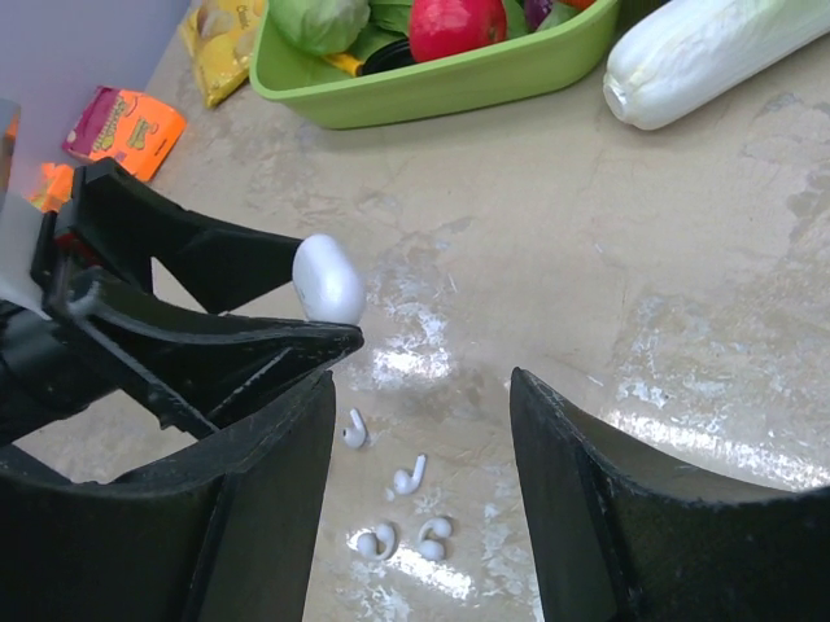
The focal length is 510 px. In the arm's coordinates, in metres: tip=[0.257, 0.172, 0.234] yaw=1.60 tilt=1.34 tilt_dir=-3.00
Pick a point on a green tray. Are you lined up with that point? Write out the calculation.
Green tray: pixel (428, 84)
Where the gripper would land if lowered vertically: (563, 476)
Error right in the image ~ -0.062 m
Error up in the image ~ 0.304 m
Image right, in the arm's axes = (cos(yaw), sin(yaw)) = (cos(1.60), sin(1.60)) = (-0.029, 1.000)
Image up, in the arm's axes = (-sin(yaw), cos(yaw)) = (-1.000, -0.029)
Move = error right * image right + error up * image up = -0.062 * (-0.029, 1.000) + 0.304 * (-1.000, -0.029) = (-0.302, -0.071) m
Goal = tip + move = (0.257, 0.172) + (-0.302, -0.071) = (-0.045, 0.101) m
Length of the move = sqrt((-0.302)**2 + (-0.071)**2) = 0.310 m
Lined up (within 0.02 m)? 0.310 >= 0.02, so no
